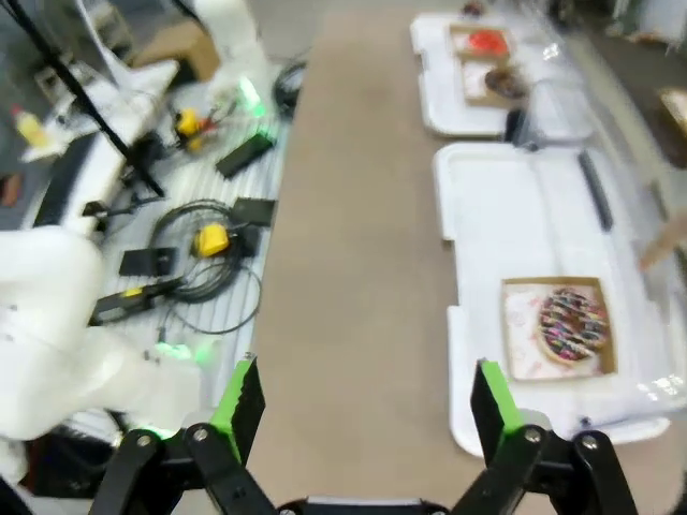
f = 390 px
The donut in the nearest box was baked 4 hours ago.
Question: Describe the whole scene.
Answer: A black gripper with green pads reaches over a brown work surface. On the right are white trays holding small open boxes, one with a chocolate-coated donut covered in colorful sprinkles. On the left are white robot arm parts, coiled black cables and some black and yellow equipment.

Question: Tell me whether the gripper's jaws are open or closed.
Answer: The gripper's jaws are open, with a wide gap between them.

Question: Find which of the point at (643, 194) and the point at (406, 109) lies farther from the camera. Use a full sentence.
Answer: Checking the point at (643, 194) against the point at (406, 109), the farther from the camera turns out to be the point at (406, 109).

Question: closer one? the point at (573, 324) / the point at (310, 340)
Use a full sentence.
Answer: Comparing the point at (573, 324) and the point at (310, 340), the smaller distance from the camera belongs to the point at (573, 324).

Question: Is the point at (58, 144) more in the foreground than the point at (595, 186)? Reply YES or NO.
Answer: NO

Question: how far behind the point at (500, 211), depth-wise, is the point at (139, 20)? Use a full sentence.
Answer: The extra depth of the point at (139, 20) over the point at (500, 211) is 276.6 centimetres.

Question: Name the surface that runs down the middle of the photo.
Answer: A plain brown tabletop

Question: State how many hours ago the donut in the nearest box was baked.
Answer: The donut in the nearest box was baked 4 hours ago.

